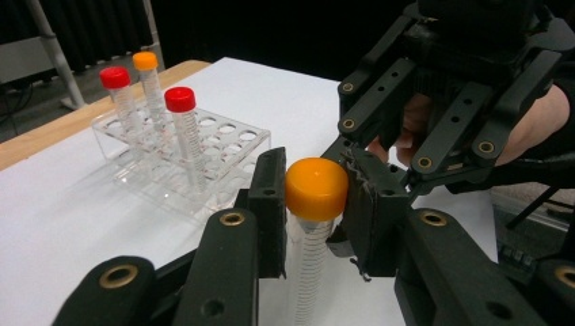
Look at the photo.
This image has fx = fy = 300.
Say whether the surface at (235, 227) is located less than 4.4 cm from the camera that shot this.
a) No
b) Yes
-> a) No
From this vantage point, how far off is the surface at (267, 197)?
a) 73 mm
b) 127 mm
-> a) 73 mm
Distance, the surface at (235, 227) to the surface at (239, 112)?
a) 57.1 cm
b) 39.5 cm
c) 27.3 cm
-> b) 39.5 cm
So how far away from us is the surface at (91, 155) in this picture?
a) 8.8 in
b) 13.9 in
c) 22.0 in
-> b) 13.9 in
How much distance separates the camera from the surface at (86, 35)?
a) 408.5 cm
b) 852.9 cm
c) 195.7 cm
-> c) 195.7 cm
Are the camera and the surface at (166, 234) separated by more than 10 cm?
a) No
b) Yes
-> b) Yes
